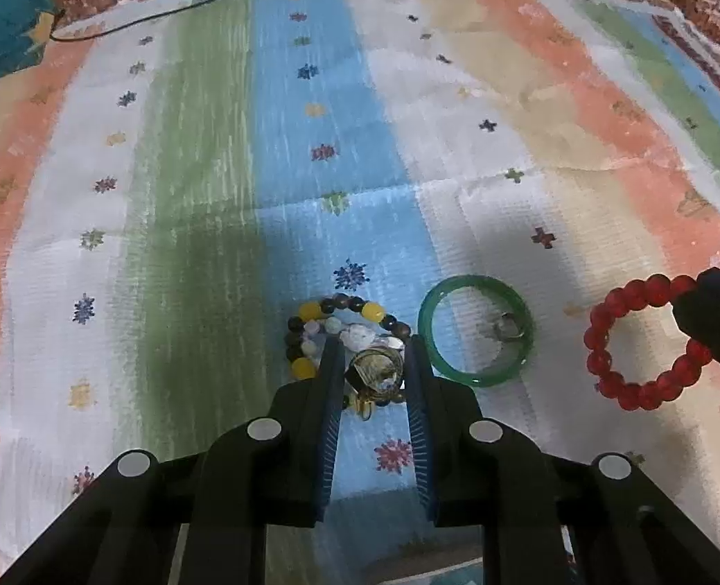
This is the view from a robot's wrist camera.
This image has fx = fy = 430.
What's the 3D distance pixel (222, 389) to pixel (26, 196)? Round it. Estimated: 27 cm.
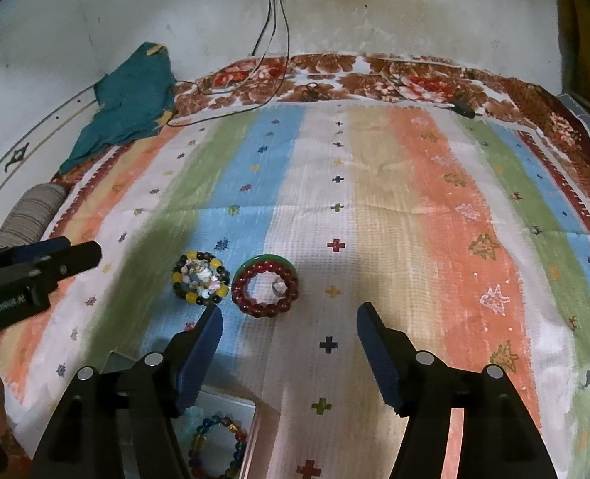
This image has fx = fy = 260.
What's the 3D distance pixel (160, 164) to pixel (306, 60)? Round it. Estimated: 62 cm.
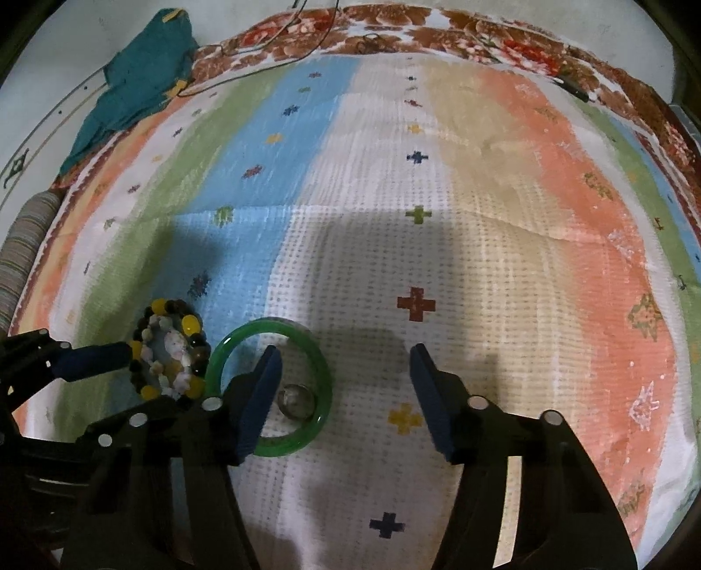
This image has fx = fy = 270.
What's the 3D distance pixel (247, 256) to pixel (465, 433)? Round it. Estimated: 16 cm.
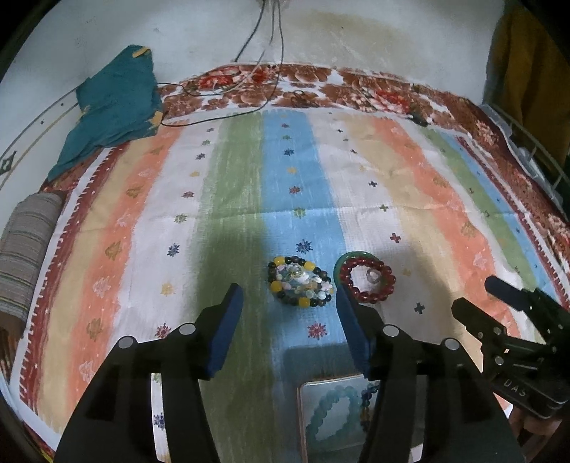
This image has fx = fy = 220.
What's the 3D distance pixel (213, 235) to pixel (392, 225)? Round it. Estimated: 27 cm.
